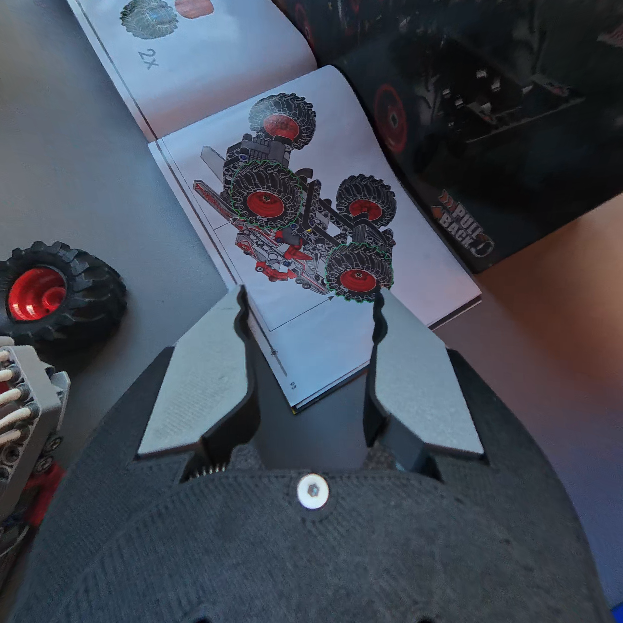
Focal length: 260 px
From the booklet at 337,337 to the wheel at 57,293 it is 148 mm.
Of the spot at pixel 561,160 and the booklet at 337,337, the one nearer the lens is the spot at pixel 561,160.
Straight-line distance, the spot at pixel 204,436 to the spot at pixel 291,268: 108 mm.
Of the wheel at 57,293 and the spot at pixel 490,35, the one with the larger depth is the wheel at 57,293.
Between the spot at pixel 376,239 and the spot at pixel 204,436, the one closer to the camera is the spot at pixel 204,436.
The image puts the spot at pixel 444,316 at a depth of 151 mm.
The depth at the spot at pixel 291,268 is 155 mm.
